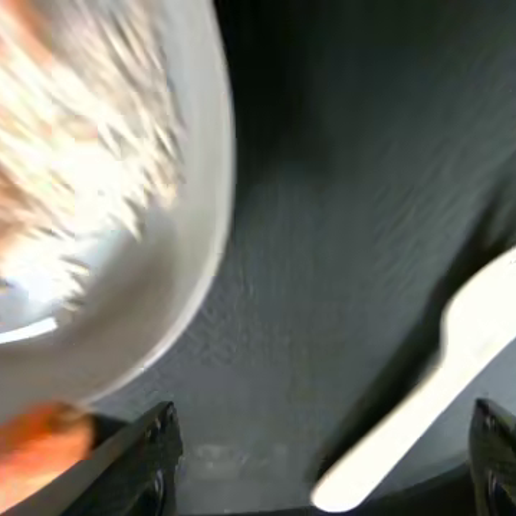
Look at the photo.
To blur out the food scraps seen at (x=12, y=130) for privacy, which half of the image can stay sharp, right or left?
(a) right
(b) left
(a) right
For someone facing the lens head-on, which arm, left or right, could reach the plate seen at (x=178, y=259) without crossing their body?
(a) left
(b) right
(b) right
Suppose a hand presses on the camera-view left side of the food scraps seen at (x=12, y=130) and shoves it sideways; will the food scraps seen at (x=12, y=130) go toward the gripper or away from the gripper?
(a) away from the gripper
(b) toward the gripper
(b) toward the gripper
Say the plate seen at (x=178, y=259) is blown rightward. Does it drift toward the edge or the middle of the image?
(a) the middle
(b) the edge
(a) the middle
